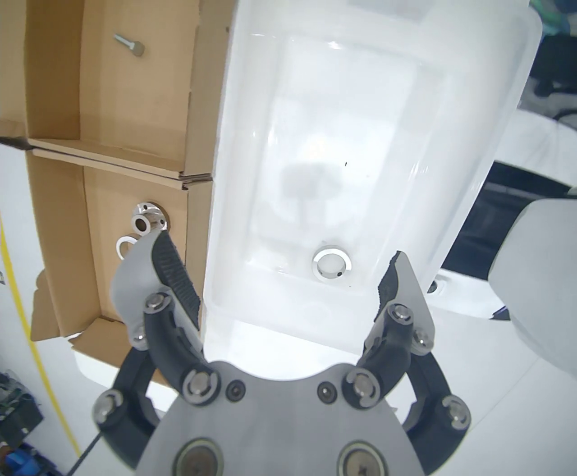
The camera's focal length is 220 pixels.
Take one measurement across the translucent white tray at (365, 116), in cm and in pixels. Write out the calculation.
True size ≈ 30.5 cm
Edge pixels: (219, 148), (481, 183)
Size in the image = √((481 − 219)² + (183 − 148)²) = 264 px
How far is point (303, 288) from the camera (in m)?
0.308
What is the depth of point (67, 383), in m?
1.814
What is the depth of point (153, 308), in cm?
7.6
